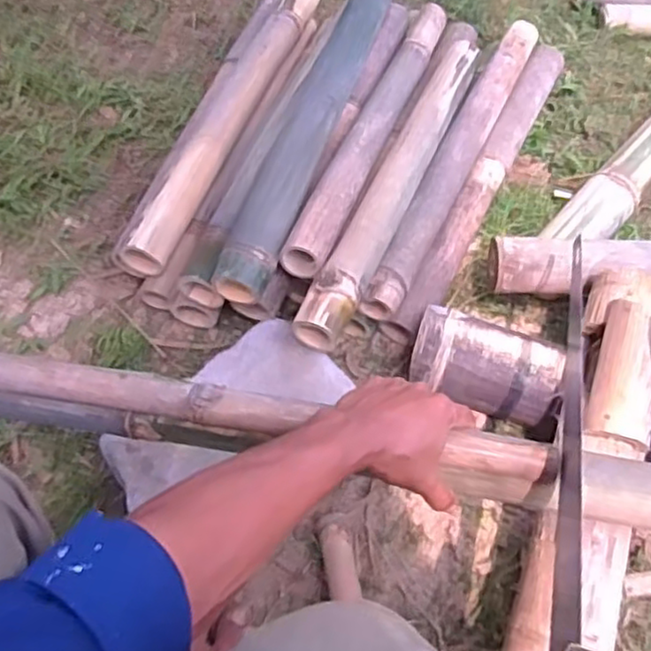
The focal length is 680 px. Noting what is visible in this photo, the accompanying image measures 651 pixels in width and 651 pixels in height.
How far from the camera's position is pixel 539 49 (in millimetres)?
1100

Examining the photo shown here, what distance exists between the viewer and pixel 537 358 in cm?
77.4

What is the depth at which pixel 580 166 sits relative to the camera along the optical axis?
1052mm

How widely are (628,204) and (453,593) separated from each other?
1.868 feet

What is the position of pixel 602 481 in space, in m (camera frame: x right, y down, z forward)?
(0.240, 0.134, 0.586)

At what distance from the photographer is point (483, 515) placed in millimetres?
785

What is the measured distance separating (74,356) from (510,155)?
0.67 metres

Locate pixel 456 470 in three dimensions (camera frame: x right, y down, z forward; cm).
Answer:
(11.6, 12.4, 60.3)

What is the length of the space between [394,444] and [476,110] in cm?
61.5

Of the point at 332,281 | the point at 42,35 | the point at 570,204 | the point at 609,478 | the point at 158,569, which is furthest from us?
the point at 42,35

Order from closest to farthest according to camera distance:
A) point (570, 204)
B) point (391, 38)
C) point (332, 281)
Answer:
point (332, 281) → point (570, 204) → point (391, 38)

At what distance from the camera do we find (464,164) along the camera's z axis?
0.93 m

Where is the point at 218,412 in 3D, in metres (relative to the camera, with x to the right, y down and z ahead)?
(-0.091, 0.073, 0.620)

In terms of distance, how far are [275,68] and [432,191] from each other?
37.0 cm

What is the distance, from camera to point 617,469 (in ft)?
1.94

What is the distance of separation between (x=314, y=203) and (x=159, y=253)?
0.670 feet

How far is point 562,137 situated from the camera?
107.8cm

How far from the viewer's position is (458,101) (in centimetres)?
99.3

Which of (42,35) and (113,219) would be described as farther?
(42,35)

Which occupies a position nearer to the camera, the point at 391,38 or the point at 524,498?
the point at 524,498

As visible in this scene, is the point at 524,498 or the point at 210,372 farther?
the point at 210,372

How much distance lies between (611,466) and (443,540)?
244mm

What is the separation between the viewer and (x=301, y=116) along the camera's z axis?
2.901 ft
